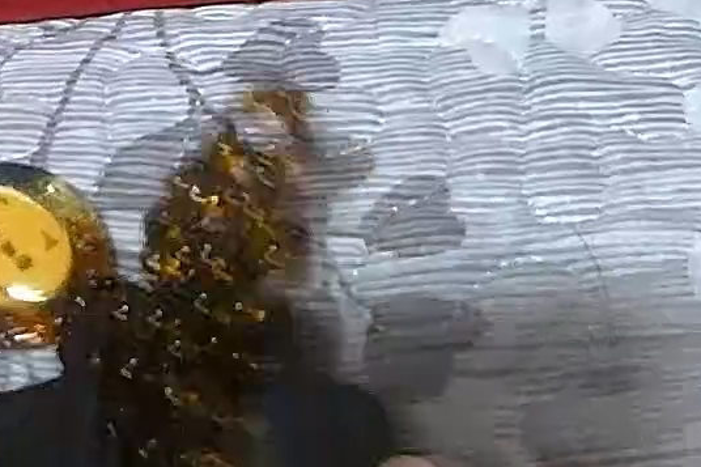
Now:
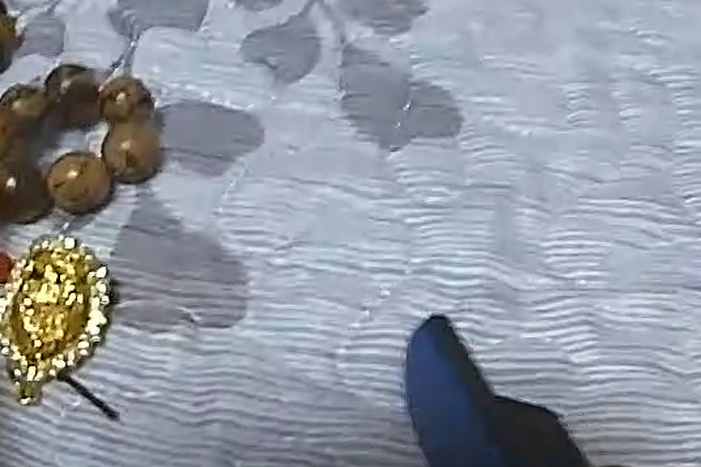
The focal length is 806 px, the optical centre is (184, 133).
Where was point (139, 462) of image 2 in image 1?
out of view
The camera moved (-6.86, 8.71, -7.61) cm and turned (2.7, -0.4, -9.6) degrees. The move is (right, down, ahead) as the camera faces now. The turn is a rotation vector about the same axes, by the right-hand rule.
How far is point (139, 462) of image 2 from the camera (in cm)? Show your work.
In image 1: out of view, so can't triangulate
Depth by eye ≈ 11.7 cm
